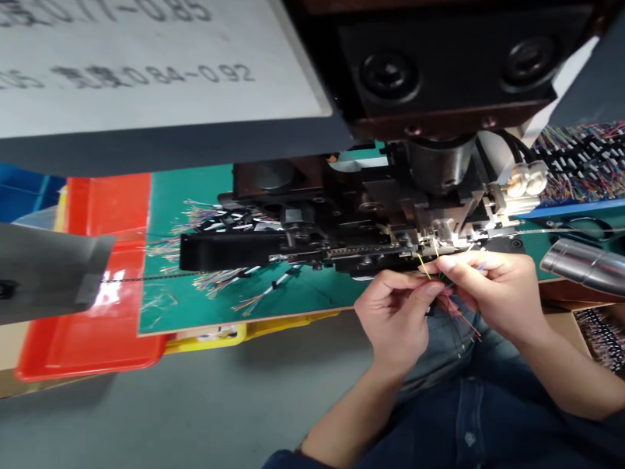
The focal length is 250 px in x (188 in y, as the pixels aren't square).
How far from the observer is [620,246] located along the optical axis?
194 millimetres

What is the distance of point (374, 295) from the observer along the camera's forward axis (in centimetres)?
22.7

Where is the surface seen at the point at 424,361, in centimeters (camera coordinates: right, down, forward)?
(14.9, 25.3, 31.9)

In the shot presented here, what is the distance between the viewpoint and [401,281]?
0.212m

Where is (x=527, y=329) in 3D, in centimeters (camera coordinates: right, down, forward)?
(17.2, 10.9, 15.1)

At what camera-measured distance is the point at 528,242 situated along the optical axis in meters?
0.255

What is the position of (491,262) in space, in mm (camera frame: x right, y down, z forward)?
(144, 30, 173)

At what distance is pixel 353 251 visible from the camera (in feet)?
0.762

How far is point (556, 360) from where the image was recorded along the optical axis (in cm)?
15.6

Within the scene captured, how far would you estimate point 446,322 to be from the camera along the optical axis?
322 mm

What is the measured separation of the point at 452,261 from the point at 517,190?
91 mm

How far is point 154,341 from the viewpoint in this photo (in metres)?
0.633

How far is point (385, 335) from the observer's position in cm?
21.8
